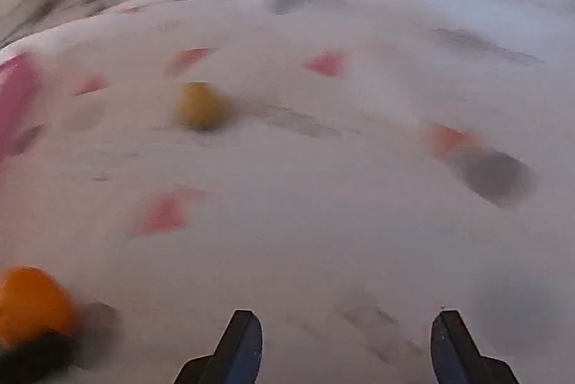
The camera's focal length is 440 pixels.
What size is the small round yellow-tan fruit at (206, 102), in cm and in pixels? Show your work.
Physical size: about 2.6 cm
Endpoints: (200, 131), (211, 84)
Size in pixels = sqrt((211 - 200)^2 + (131 - 84)^2) = 48 px
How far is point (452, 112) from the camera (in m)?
0.201
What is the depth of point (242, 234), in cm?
17.6
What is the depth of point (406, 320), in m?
0.144
